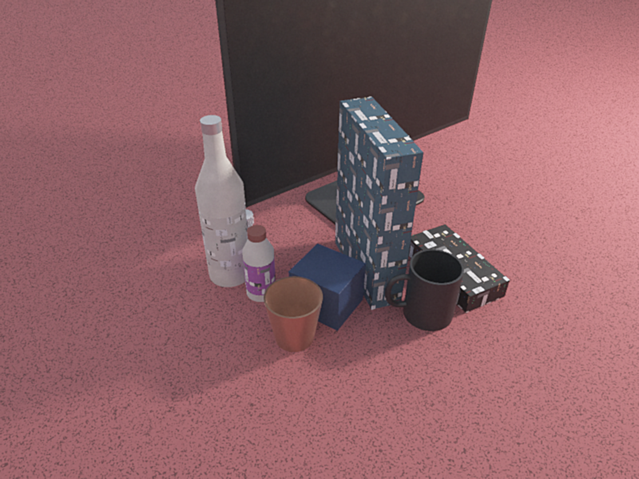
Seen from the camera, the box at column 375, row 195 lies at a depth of 30.6 in.
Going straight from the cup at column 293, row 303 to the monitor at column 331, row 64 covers 15.9 in.
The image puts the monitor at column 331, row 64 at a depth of 35.3 in.
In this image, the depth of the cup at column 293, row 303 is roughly 33.5 in.
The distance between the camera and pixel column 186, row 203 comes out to 44.6 in.
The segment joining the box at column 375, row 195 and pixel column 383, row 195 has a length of 1.0 in.
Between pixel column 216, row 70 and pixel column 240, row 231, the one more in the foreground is pixel column 240, row 231.
